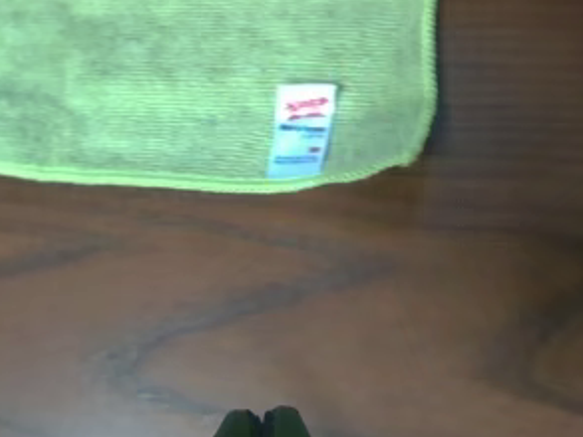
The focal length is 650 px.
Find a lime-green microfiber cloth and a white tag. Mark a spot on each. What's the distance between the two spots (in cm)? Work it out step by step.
Lime-green microfiber cloth: at (98, 26), depth ~ 26.4 cm
White tag: at (307, 100), depth ~ 24.1 cm
Difference across the image ~ 9.1 cm
Depth difference = 26.4 - 24.1 = 2.3 cm
Total distance = sqrt(difference across the image**2 + depth difference**2) = sqrt(9.1**2 + 2.3**2) = 9.4 cm
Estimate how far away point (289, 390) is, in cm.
22.7
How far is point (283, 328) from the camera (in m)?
0.232
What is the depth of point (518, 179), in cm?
22.8
